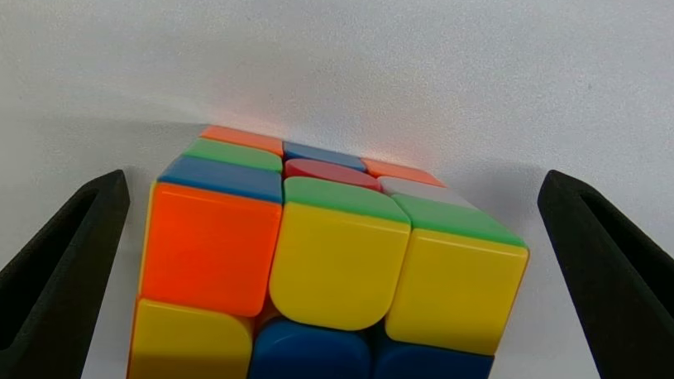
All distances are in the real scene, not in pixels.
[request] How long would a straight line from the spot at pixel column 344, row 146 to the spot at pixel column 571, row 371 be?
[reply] Roughly 9.8 cm.
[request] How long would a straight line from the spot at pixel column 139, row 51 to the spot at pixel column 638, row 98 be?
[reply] Roughly 12.9 cm.
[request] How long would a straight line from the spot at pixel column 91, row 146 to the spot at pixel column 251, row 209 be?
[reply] Roughly 7.3 cm.
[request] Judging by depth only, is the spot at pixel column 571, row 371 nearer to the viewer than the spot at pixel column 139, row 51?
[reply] no
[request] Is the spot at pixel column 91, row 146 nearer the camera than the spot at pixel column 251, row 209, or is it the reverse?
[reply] The spot at pixel column 251, row 209 is closer.
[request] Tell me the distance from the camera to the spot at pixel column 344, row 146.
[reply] 14.0 cm, roughly.
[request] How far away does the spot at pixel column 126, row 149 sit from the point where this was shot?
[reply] The depth is 13.3 cm.
